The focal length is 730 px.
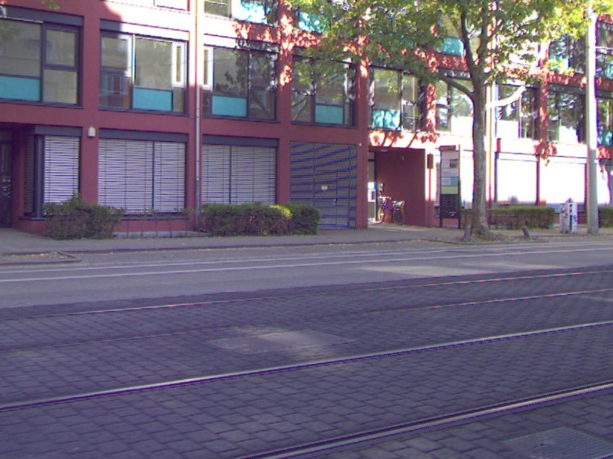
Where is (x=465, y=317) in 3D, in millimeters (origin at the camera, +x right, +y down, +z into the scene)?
(1559, 845, 8034)

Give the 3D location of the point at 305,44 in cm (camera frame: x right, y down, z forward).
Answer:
(-6, -542, 2242)

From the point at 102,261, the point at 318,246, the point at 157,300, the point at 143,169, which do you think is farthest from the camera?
the point at 143,169

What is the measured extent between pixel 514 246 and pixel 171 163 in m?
10.2

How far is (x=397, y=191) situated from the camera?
31.7 m

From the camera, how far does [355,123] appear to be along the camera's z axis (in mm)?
28419

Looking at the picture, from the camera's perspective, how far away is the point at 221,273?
38.8 ft

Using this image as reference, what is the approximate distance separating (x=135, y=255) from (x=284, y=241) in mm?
5710

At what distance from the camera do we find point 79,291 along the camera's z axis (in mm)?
9348

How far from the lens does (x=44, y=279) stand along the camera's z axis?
10.9 metres

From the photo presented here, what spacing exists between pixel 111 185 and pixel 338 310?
15.2m

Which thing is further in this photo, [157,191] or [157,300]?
[157,191]

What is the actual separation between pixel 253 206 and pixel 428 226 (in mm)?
6763

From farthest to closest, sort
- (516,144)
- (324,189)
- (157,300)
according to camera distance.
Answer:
(516,144)
(324,189)
(157,300)

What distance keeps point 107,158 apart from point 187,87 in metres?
3.65

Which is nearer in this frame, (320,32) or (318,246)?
(318,246)

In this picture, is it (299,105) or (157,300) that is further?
(299,105)

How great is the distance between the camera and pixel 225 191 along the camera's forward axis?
24.7 m

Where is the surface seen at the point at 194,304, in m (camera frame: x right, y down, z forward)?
(-1.24, 0.80, 8.10)

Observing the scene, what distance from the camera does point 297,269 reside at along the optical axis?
12879 mm

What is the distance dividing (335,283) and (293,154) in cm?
1622

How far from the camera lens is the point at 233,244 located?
1869 cm

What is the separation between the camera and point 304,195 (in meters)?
26.9
